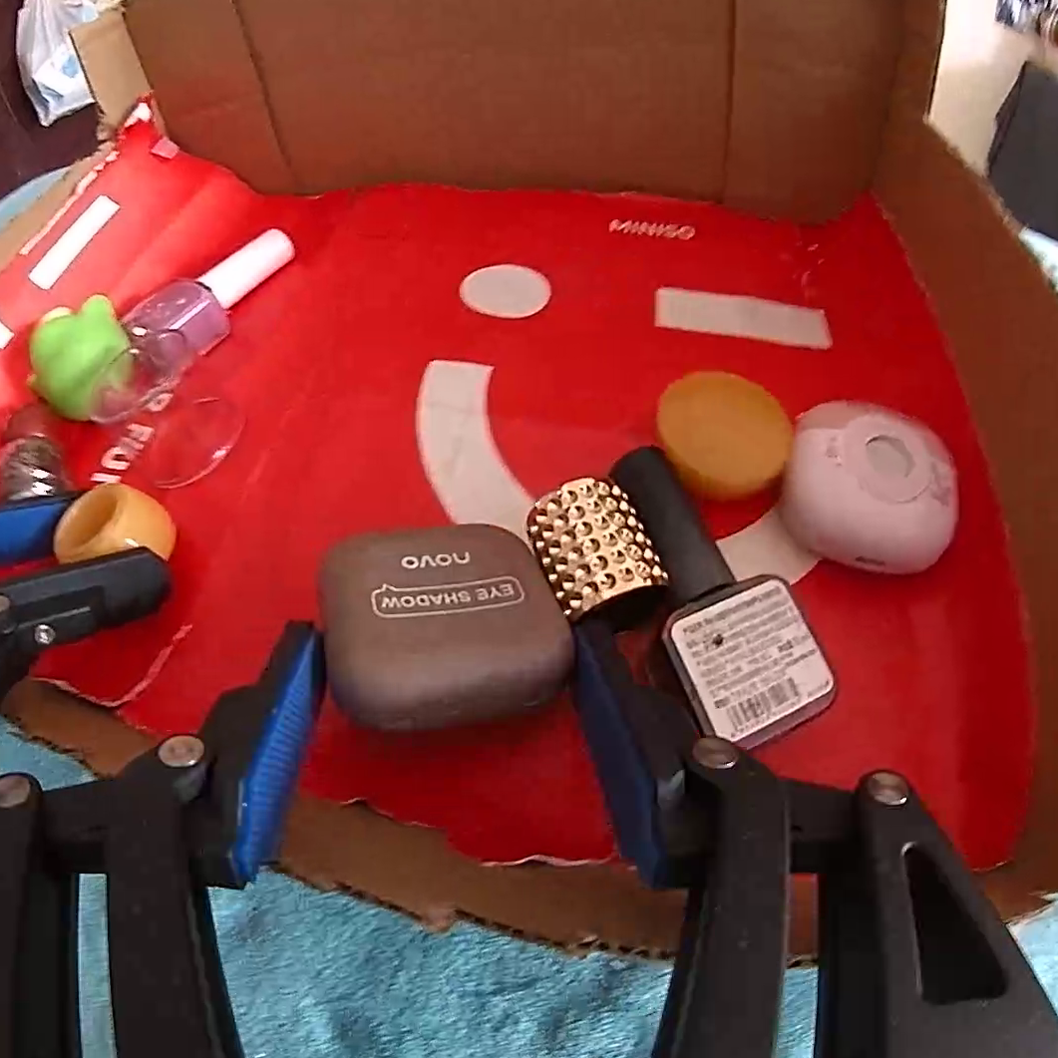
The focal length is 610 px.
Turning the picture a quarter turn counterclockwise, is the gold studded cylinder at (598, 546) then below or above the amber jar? above
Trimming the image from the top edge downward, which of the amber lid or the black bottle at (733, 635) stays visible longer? the black bottle
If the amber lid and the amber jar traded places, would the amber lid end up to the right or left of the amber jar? left
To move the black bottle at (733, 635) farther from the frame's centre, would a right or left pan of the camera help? left
